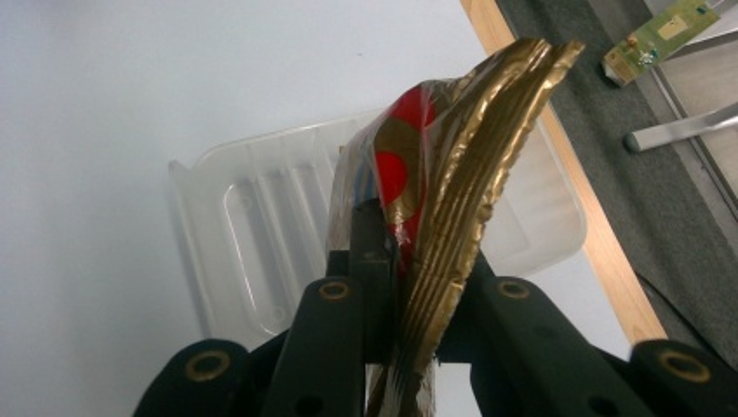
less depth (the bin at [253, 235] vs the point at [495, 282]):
The point at [495, 282]
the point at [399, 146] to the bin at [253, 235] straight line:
22.9 centimetres
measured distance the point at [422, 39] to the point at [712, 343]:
127.4 centimetres
